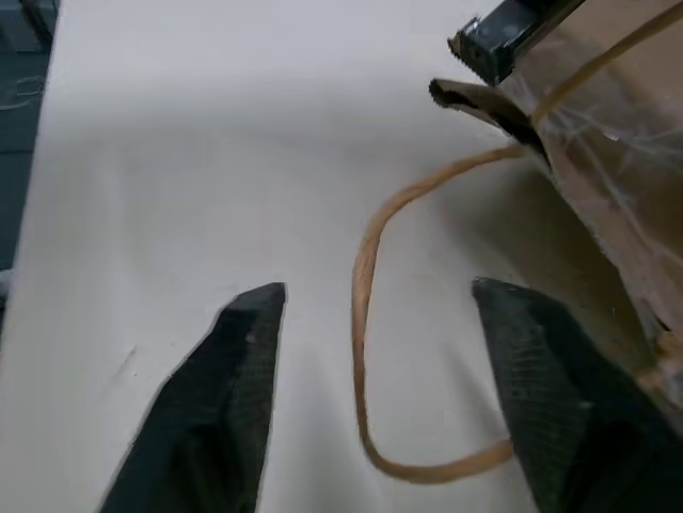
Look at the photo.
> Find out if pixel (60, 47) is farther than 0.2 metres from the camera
Yes
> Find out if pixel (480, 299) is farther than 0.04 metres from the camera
Yes
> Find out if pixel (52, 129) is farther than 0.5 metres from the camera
No
